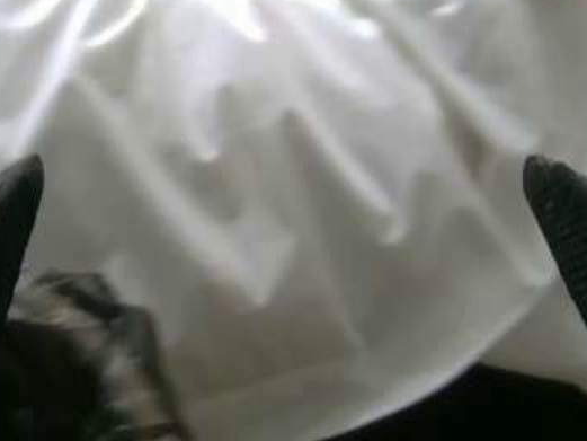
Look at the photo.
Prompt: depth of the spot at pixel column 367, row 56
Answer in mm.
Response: 371 mm

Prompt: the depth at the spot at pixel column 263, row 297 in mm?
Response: 339 mm

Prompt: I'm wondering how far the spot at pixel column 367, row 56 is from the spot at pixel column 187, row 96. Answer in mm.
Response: 124 mm

